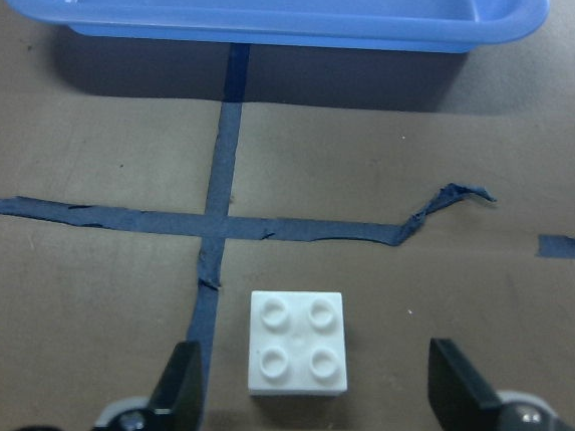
> In order to align with the tray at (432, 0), should the arm translate left or right?
I'm going with right.
> How much more must the gripper move forward for its fingers to be level with the tray (centimeters)?
Estimated 12.0 centimetres.
